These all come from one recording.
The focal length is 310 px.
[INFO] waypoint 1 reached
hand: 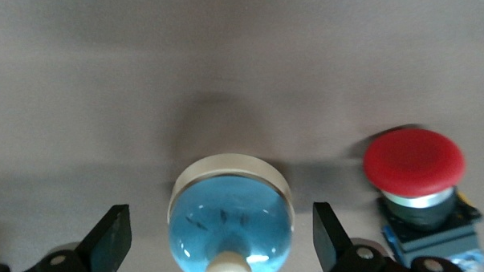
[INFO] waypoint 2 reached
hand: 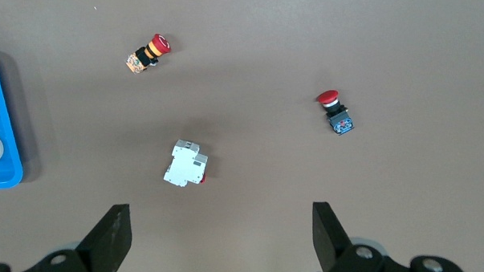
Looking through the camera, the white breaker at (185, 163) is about 0.576 m away.
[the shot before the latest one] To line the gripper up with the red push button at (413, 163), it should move 0.080 m right and 0.036 m up.
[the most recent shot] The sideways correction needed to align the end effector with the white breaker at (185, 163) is 0.089 m left.
